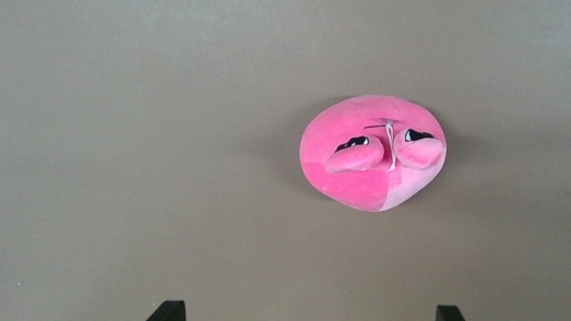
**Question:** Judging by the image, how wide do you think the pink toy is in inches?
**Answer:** 7.2

